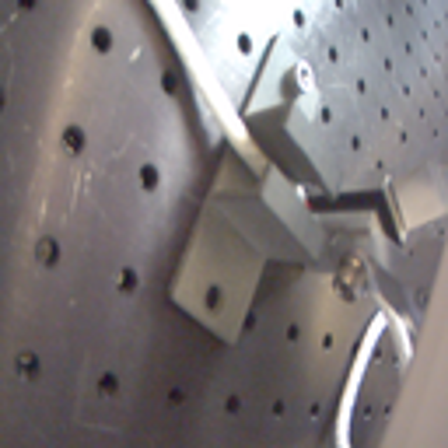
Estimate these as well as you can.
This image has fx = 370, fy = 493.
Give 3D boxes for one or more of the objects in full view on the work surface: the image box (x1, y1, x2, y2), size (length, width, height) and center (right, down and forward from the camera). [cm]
- gray metal bracket: [172, 150, 326, 343], [4.1, 3.0, 2.8], [0.8, 0.7, 11.5] cm

